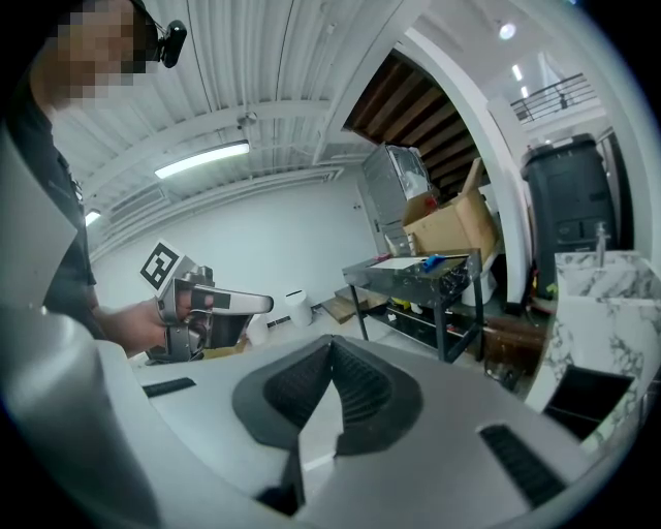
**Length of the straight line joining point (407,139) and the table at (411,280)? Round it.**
2.3 m

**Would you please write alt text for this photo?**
A fisheye view of a white-walled workshop, with a person holding a gripper-like device beside a dark metal cart and an open cardboard box.

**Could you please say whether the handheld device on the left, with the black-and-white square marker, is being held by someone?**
Yes, a person's hand is holding it.

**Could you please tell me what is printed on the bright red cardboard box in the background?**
The cardboard box is brown, not red.

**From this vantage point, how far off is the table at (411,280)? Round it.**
0.7 m

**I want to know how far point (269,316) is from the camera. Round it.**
2.6 m

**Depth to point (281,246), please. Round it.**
2.8 m

